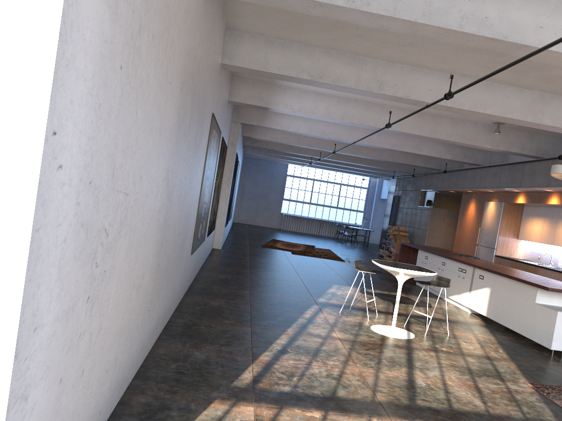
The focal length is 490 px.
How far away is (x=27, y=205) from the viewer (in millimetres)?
1572

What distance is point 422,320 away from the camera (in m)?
7.95

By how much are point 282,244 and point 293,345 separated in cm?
1168

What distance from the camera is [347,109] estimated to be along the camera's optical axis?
10.4 meters

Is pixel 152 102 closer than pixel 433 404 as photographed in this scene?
Yes

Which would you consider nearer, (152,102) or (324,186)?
(152,102)

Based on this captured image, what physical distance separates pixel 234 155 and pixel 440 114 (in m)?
5.51

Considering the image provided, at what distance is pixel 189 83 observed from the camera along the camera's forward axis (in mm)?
4426

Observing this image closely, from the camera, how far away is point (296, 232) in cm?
2549

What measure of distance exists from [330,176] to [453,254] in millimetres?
15749

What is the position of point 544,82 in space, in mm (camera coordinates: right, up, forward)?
(3655, 2093, 7329)

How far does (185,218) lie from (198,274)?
3270mm

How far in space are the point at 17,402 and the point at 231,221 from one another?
20240mm

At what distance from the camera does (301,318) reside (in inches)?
267

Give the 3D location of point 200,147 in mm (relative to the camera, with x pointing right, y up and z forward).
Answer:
(-1298, 943, 6235)

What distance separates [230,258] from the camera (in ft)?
38.5

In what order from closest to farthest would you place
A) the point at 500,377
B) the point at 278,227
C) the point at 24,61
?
the point at 24,61, the point at 500,377, the point at 278,227

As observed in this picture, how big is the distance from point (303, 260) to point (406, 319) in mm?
6073

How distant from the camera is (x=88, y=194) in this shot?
82.0 inches

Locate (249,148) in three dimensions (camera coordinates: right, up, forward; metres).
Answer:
(-2.21, 3.06, 20.53)

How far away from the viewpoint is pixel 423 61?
23.7 feet

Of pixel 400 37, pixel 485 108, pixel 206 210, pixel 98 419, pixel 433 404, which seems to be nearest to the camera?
pixel 98 419

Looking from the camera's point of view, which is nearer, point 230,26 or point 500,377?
point 500,377
